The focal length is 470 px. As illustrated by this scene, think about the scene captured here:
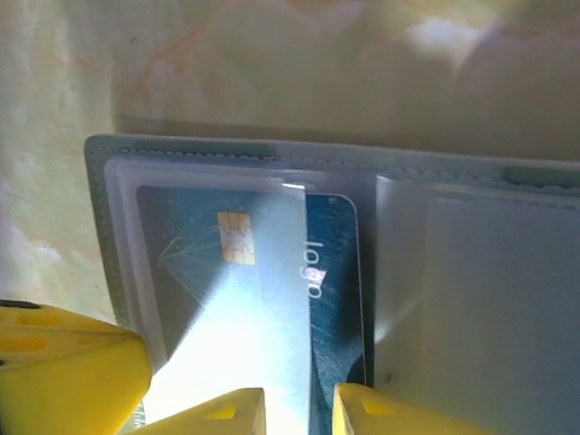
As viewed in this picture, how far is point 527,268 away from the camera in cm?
7.1

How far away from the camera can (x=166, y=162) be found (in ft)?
0.349

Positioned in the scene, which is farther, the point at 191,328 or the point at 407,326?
the point at 191,328

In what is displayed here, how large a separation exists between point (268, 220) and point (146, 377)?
6.0cm

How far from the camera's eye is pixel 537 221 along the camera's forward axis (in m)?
0.069

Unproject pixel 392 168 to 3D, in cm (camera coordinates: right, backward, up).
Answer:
(1.7, -8.0, 0.8)

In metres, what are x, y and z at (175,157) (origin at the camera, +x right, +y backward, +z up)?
(-0.026, -0.108, 0.014)

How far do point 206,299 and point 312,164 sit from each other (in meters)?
0.043

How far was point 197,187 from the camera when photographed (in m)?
0.102

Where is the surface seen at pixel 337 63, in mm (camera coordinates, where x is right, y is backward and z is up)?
(8, -84, 27)

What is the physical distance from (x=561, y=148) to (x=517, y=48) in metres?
0.016

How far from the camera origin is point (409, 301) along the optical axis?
0.084m

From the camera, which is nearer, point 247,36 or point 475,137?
point 475,137

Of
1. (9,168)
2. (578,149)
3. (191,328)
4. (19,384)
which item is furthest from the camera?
(9,168)

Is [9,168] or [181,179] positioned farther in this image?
[9,168]

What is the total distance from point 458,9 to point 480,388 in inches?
2.48

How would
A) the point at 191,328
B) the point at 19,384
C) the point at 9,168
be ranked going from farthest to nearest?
the point at 9,168 → the point at 191,328 → the point at 19,384

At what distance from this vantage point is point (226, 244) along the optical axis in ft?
0.334

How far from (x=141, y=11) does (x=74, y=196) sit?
0.065m

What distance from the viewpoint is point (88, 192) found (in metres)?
0.142

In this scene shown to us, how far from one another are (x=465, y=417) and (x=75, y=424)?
0.270 ft

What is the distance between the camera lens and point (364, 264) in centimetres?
8.7

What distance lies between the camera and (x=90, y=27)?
4.76 inches
